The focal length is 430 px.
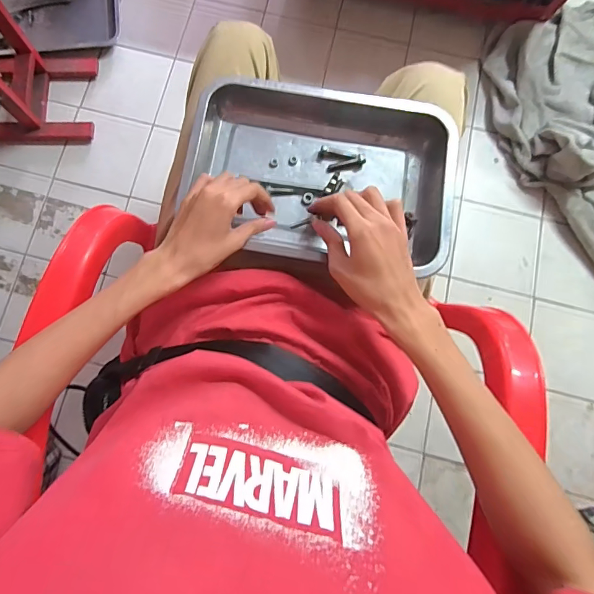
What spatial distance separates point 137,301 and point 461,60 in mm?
1241

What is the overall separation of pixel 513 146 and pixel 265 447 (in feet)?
3.672

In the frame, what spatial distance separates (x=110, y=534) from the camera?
10.81 inches

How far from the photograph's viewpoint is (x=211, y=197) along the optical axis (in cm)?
41.9

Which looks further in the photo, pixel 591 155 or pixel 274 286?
pixel 591 155

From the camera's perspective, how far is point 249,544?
0.306m

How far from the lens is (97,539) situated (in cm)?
27.1

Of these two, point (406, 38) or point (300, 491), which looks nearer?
point (300, 491)

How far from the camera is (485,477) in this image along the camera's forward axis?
425 mm

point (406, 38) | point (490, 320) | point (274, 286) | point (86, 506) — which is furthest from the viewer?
point (406, 38)

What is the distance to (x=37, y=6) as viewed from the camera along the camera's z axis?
1.073 m

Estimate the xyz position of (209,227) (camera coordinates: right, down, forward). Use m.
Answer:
(-0.090, -0.072, 0.414)

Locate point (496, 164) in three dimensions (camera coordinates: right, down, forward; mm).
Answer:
(520, -365, 1185)

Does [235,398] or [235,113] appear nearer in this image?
[235,398]

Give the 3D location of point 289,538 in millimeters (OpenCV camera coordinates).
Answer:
(-10, 163, 327)

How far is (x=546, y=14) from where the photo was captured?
45.52 inches

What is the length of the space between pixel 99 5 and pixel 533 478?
1468 mm

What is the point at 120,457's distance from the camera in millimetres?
353

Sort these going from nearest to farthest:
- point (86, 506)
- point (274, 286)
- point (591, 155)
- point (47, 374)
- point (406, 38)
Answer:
1. point (86, 506)
2. point (47, 374)
3. point (274, 286)
4. point (591, 155)
5. point (406, 38)

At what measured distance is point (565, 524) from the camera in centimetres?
39.4

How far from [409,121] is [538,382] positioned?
0.323 m

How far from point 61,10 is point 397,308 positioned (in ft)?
4.544

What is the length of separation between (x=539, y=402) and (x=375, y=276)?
206 millimetres
